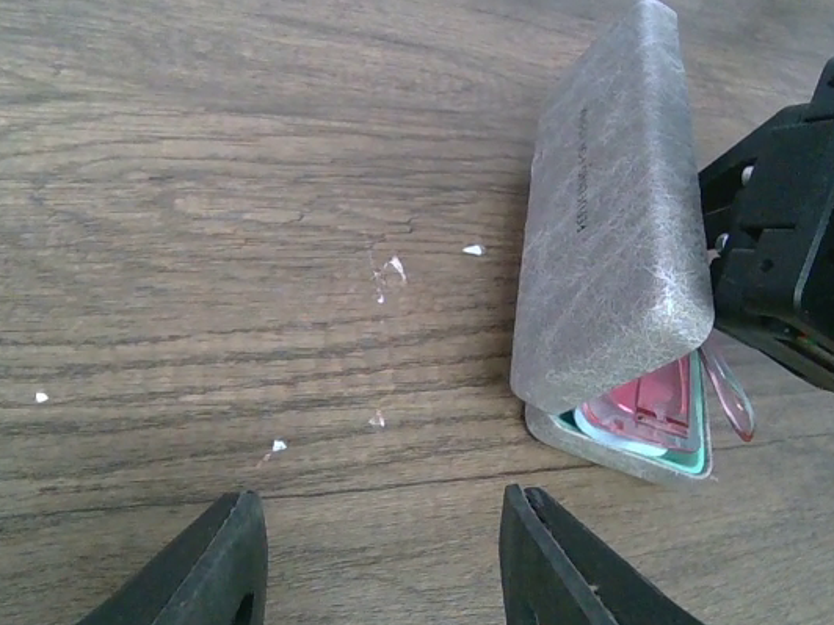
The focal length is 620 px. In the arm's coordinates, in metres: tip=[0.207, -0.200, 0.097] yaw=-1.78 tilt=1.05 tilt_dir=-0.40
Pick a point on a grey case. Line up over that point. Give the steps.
Grey case: at (613, 293)
Going straight down, the gripper lands at: (282, 604)
Error right in the picture ≈ 0.073 m
Error up in the picture ≈ 0.071 m
Picture right, in the arm's axes = (cos(yaw), sin(yaw)) = (cos(-1.78), sin(-1.78)) = (-0.208, -0.978)
Picture up, in the arm's axes = (-sin(yaw), cos(yaw)) = (0.978, -0.208)
Move = error right × picture right + error up × picture up = 0.073 × (-0.208, -0.978) + 0.071 × (0.978, -0.208) = (0.054, -0.086) m
New position = tip + move = (0.207, -0.200) + (0.054, -0.086) = (0.261, -0.286) m
Distance to move = √(0.054² + (-0.086)²) = 0.102 m
Lined up to begin with (within 0.02 m)? 0.102 ≥ 0.02, so no
